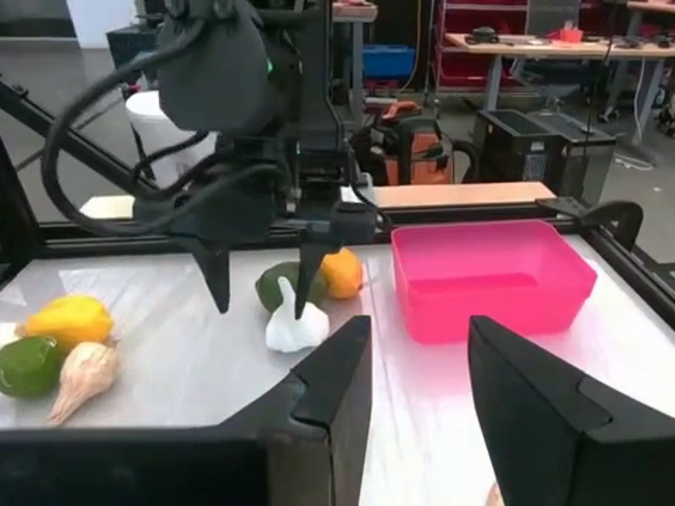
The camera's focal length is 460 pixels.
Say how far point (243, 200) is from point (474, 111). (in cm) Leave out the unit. 389.8
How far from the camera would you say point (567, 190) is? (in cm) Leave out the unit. 204.1
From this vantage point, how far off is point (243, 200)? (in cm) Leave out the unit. 29.4
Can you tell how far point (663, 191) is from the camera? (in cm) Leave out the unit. 263.0
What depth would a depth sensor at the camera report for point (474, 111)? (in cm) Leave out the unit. 380.1
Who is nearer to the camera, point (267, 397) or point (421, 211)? point (267, 397)
